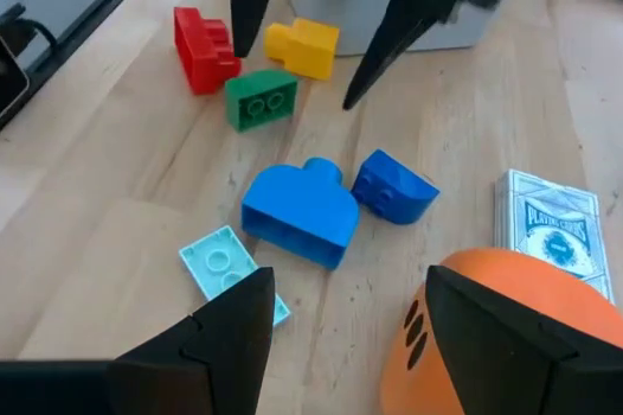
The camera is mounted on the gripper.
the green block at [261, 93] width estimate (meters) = 0.036
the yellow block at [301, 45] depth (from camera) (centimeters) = 30.0
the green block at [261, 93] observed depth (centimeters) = 26.0
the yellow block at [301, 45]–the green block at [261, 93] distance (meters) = 0.070
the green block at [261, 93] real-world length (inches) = 2.0
